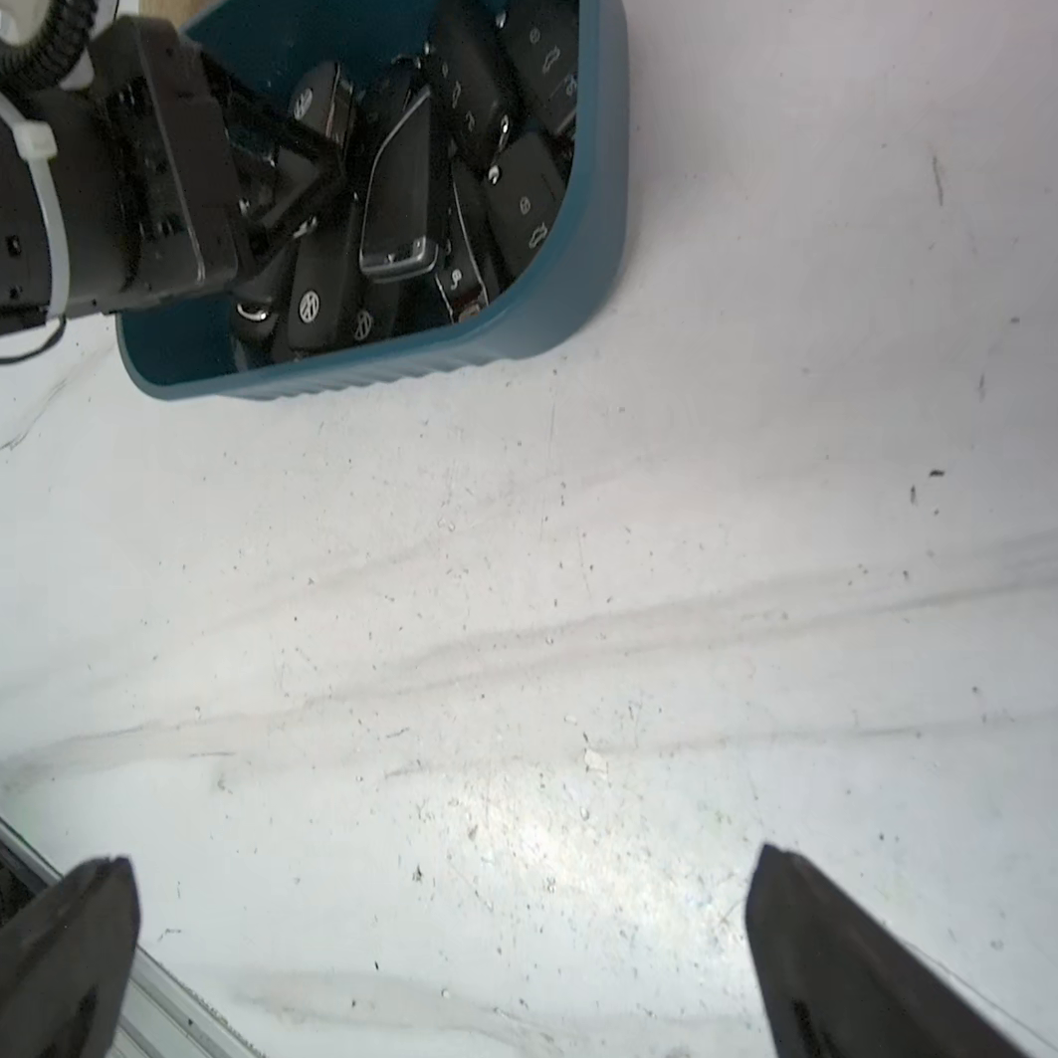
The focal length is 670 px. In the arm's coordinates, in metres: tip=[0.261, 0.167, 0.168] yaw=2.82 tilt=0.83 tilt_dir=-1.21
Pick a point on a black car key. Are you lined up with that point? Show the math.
Black car key: at (472, 77)
Where the gripper would land if lowered straight down: (708, 742)
Error right in the image: about -0.070 m
Error up in the image: about 0.232 m
Image right, in the arm's axes = (cos(yaw), sin(yaw)) = (cos(2.82), sin(2.82)) = (-0.949, 0.316)
Image up, in the arm's axes = (-sin(yaw), cos(yaw)) = (-0.316, -0.949)
Move = error right * image right + error up * image up = -0.070 * (-0.949, 0.316) + 0.232 * (-0.316, -0.949) = (-0.007, -0.242) m
Goal = tip + move = (0.261, 0.167) + (-0.007, -0.242) = (0.254, -0.075) m
Distance to move = sqrt((-0.007)^2 + (-0.242)^2) = 0.242 m
Lined up (within 0.02 m)? 0.242 >= 0.02, so no
